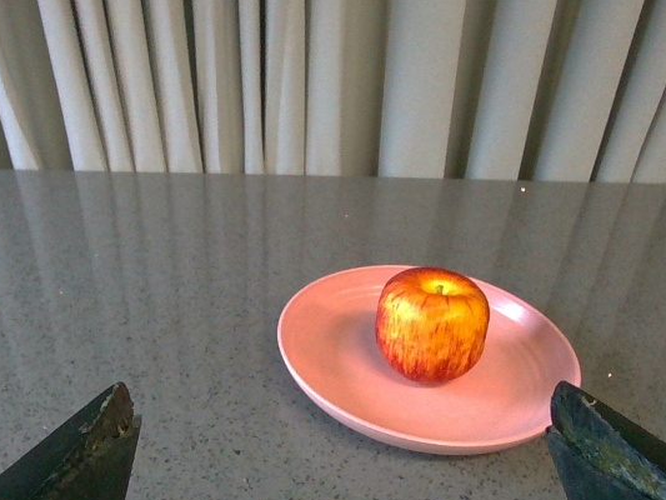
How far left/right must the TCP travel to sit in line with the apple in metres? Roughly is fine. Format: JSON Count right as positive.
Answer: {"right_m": 0.08}
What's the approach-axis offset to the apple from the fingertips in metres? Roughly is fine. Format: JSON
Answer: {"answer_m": 0.16}
